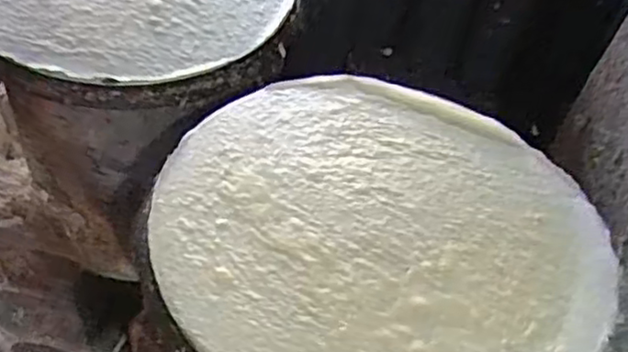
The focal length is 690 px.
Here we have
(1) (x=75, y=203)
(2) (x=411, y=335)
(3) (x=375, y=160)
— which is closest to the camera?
(2) (x=411, y=335)

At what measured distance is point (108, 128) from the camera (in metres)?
0.758

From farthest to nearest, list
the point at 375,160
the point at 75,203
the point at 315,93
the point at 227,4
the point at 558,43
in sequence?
1. the point at 558,43
2. the point at 75,203
3. the point at 227,4
4. the point at 315,93
5. the point at 375,160

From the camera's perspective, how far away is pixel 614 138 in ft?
2.596

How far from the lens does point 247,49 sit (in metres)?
0.750

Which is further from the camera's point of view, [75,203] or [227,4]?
[75,203]

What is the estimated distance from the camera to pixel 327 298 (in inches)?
21.40

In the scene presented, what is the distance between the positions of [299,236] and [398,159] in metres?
0.136

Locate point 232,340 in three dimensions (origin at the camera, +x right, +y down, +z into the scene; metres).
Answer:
(-0.062, 0.125, 0.512)

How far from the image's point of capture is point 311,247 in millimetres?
573

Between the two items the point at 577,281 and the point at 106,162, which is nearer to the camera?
the point at 577,281

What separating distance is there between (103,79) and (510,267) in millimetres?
436

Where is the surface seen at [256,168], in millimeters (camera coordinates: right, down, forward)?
(-54, -7, 630)

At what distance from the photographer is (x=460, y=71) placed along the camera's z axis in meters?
1.126

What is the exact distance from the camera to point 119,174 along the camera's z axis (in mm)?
825

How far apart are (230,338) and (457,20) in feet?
2.487

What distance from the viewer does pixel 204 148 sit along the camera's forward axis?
64.3cm

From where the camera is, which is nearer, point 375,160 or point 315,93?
point 375,160

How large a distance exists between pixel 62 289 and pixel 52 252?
0.071 meters

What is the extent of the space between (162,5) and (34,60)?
0.159 metres

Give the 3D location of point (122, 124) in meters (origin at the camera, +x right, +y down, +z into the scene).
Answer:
(-0.211, -0.057, 0.743)

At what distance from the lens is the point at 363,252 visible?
57.4 cm

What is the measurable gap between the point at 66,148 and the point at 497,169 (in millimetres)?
499
